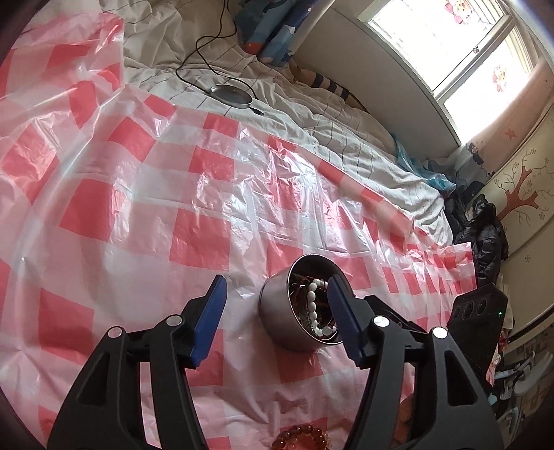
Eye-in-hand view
So how far is point (205, 276) from point (301, 232)? (Unit: cm) Just the number.
=> 15.6
depth from camera for point (285, 111)
(Unit: cm) Just the number.
=> 54.1
What's farther from the viewpoint: point (327, 199) or point (366, 326)?
=> point (327, 199)
I'd like to know the distance between point (407, 351) and point (366, 326). (Unit: cm) Just the number.
=> 2.2
closest to cam between point (361, 107) and point (407, 351)?
=> point (407, 351)
Determine the distance from point (361, 107) to point (327, 199). (Unit: cm) Just the number.
=> 77.4
